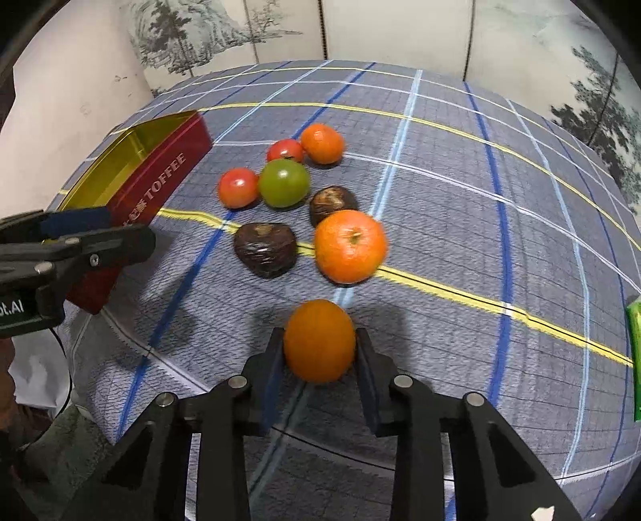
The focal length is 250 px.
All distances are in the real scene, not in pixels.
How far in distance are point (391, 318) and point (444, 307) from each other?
34 millimetres

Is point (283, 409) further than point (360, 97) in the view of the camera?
No

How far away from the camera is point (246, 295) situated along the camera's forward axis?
14.7cm

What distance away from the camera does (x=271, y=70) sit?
41.1cm

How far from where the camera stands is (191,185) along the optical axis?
8.29 inches

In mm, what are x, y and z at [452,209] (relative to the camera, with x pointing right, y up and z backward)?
(103, 48, -166)

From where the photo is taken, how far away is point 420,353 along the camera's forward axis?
120 millimetres

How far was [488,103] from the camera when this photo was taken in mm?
288

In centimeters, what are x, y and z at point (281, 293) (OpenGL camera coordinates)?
(-2.2, -1.3, -14.6)

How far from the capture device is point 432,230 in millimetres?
158

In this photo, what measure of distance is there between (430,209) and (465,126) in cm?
18.5

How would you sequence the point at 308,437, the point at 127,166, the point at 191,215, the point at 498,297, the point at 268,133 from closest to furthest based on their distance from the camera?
the point at 308,437 → the point at 498,297 → the point at 191,215 → the point at 268,133 → the point at 127,166

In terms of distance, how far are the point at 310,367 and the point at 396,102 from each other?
0.34 m

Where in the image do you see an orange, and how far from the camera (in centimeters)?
(319, 341), 9.7 centimeters

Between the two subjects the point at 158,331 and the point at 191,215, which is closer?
the point at 158,331

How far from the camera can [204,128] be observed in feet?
0.72

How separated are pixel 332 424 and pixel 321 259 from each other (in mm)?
86

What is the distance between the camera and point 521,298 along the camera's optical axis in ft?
0.41
